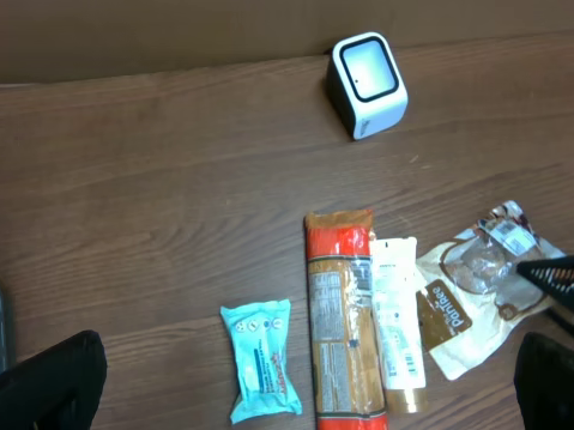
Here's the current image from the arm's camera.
**Question:** How far would I have to move to get from the point at [501, 272] to the point at [254, 352] in a straight line?
A) 83 millimetres B) 697 millimetres C) 168 millimetres D) 343 millimetres
**Answer:** D

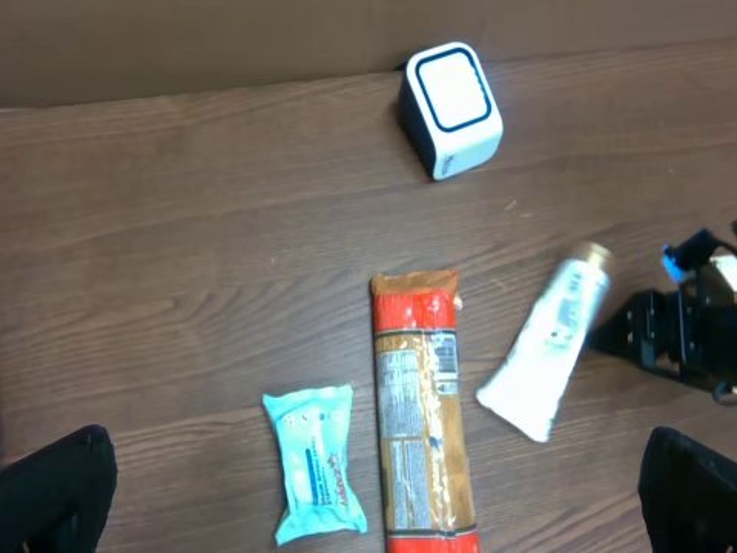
**Question:** How far would I have to move to get from the point at [505, 145] to the point at [171, 344] in a straight line?
A) 217 millimetres B) 314 millimetres C) 455 millimetres
**Answer:** C

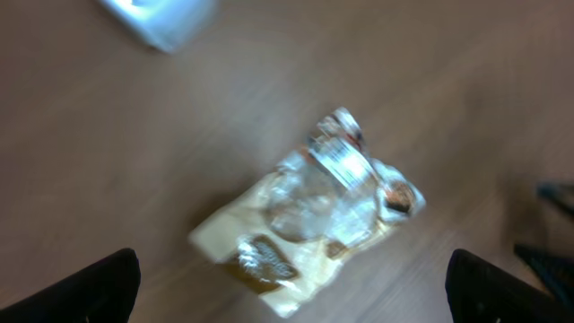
**Question:** How far would I have to move to get from the point at [361, 18] to the point at [378, 164] in a straight line?
A) 25 millimetres B) 50 millimetres C) 191 millimetres D) 97 millimetres
**Answer:** C

